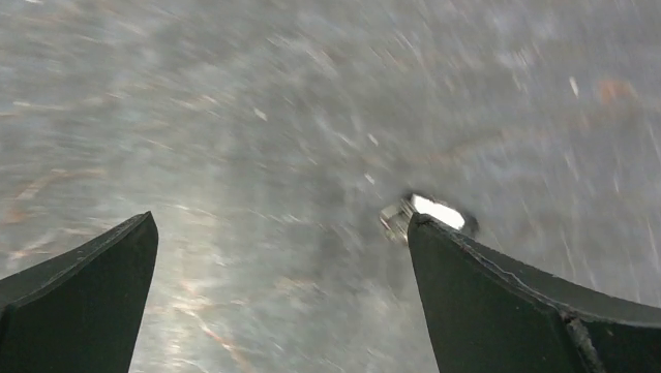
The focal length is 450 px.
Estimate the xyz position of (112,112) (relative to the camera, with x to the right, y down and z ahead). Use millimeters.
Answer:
(-146, -50, 284)

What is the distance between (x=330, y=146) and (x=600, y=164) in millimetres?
158

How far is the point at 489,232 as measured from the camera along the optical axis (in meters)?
0.274

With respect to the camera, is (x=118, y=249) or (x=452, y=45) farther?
(x=452, y=45)

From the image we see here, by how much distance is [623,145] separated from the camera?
276 mm

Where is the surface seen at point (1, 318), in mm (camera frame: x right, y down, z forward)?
(-51, 21, 65)

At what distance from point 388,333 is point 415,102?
0.458 ft

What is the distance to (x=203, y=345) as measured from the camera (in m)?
0.271

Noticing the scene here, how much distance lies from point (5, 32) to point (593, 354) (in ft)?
1.218

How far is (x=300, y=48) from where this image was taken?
28.5cm

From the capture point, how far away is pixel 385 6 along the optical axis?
285 mm

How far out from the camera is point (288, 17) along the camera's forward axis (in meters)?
0.286

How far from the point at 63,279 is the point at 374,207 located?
0.207 m

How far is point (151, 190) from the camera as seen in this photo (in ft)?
0.916

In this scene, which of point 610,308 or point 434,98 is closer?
point 610,308

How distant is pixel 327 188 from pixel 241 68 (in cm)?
9.6

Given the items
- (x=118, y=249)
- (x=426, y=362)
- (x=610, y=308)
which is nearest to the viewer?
(x=610, y=308)

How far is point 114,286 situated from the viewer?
0.108m

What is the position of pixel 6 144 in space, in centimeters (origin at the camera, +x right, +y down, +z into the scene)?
(-22.1, -2.9, 28.3)

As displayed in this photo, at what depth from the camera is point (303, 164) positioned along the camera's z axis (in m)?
0.279

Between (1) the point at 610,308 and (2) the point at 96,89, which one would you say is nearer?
(1) the point at 610,308

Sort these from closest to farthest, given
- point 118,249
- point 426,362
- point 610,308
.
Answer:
point 610,308 < point 118,249 < point 426,362

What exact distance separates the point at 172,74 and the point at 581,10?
0.259 m
